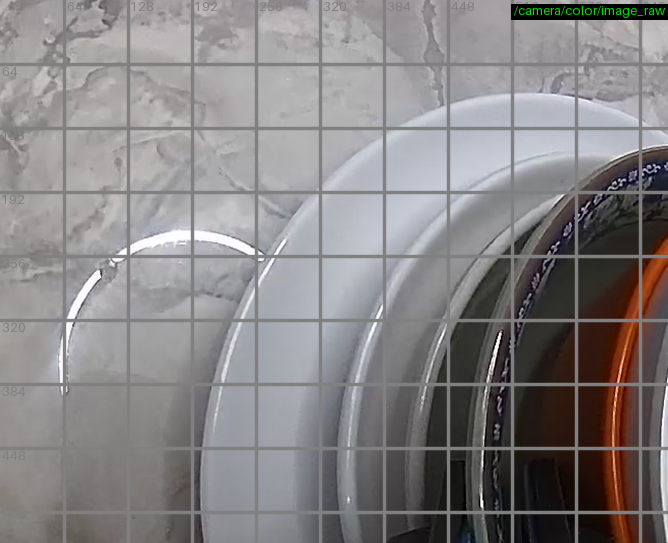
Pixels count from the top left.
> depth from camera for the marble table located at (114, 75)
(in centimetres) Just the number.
16.1
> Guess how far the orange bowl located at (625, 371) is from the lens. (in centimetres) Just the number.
9.6
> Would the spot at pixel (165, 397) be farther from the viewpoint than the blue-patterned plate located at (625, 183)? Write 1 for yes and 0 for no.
1
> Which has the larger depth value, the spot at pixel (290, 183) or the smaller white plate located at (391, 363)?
spot at pixel (290, 183)
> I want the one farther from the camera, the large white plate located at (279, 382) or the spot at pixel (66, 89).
spot at pixel (66, 89)
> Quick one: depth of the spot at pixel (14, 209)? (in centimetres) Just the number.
14.6
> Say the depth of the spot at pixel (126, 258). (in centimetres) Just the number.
15.2
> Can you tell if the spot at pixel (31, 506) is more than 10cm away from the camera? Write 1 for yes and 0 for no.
1
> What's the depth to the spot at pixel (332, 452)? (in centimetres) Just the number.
13.3
